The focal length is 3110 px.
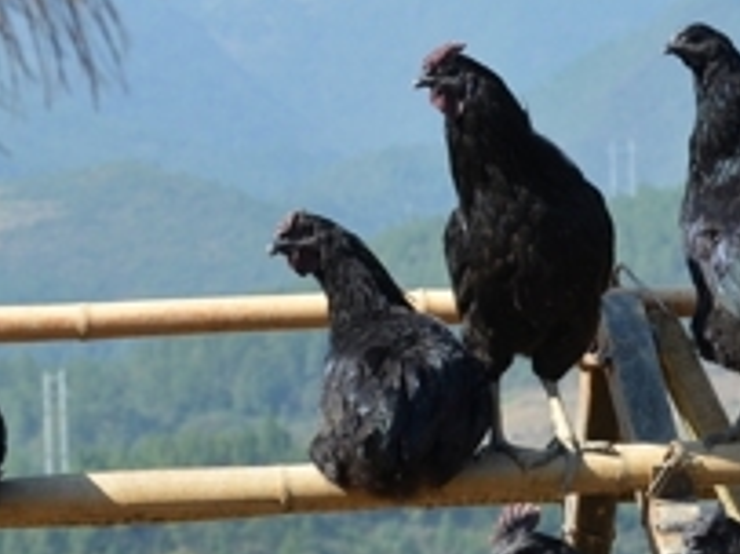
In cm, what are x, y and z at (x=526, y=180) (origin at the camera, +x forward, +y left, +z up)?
(596, -30, 18)

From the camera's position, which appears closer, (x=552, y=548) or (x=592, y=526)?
(x=552, y=548)

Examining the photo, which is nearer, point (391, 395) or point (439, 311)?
point (391, 395)

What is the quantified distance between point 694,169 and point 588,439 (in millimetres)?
641

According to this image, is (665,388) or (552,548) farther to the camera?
(665,388)

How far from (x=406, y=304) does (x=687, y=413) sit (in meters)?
0.80

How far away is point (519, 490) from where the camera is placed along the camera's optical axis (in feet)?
18.1

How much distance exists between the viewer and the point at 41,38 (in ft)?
12.0

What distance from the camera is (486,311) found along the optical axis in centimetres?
601

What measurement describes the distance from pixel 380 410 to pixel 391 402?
3 centimetres

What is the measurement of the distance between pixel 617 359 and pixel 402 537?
236 ft

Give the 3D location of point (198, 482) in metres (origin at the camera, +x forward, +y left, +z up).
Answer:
(5.39, 0.30, -0.36)

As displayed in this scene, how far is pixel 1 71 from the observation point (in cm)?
364

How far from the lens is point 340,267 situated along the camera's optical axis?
6.03 m

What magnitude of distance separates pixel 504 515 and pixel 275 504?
0.40 m

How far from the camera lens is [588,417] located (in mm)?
6646

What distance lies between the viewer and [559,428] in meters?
5.75

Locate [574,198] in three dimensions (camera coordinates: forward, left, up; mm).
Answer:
(5977, -392, 150)

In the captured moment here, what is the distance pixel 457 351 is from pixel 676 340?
117 centimetres

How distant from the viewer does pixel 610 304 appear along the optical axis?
661cm

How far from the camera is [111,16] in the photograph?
145 inches
